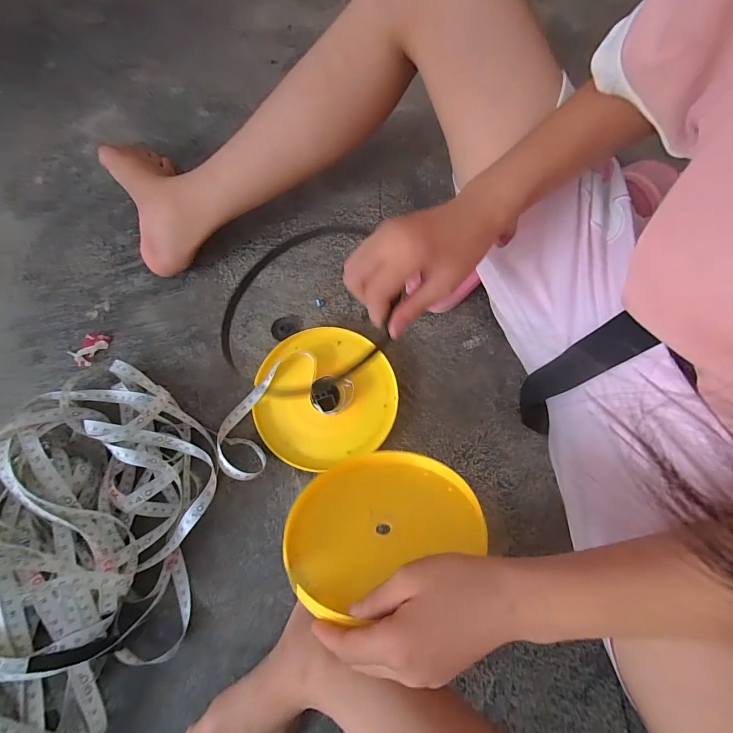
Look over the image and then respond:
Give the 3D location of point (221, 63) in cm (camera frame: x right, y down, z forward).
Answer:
(-20.5, -42.7, 53.8)

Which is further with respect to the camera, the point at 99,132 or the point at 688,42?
the point at 99,132

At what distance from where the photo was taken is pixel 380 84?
0.352m

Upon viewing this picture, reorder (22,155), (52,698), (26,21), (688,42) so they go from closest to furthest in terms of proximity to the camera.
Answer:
(688,42)
(52,698)
(22,155)
(26,21)

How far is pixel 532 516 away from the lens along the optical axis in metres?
0.386

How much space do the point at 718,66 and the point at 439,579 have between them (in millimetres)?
295

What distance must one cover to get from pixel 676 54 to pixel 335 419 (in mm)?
352

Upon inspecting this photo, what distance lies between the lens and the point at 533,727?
0.351m

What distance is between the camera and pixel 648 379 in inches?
10.17

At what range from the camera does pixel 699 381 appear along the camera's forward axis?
0.759ft

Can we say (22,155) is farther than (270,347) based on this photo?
Yes

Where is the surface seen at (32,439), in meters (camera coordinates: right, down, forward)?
(-0.290, 0.064, 0.331)

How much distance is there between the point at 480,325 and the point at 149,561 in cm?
40.9

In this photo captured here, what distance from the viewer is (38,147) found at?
0.483m

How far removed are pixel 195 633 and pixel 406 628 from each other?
26.2 centimetres

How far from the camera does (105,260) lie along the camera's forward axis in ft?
1.467

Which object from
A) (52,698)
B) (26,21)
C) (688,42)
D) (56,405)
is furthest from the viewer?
(26,21)

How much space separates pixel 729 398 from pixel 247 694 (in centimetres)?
39.6

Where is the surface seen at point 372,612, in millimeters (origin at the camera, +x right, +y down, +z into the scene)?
(3, 145, 224)

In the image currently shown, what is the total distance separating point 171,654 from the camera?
338 mm

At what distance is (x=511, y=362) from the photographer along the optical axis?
1.389ft

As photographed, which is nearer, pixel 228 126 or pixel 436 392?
pixel 436 392

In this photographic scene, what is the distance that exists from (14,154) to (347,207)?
42.3 cm
